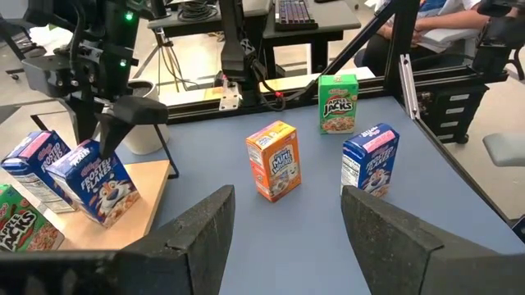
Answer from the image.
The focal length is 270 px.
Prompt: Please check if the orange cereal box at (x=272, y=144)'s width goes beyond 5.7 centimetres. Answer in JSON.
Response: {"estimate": true}

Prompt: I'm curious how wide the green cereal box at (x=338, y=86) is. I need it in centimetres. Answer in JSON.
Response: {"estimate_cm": 7.3}

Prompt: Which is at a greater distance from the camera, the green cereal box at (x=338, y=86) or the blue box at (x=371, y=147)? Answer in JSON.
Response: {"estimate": "green cereal box"}

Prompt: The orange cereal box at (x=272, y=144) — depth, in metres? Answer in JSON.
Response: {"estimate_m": 0.397}

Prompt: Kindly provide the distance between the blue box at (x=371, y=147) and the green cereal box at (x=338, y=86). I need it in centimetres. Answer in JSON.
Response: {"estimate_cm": 19.2}

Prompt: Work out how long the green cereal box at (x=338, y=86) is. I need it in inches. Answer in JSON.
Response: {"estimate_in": 4.8}

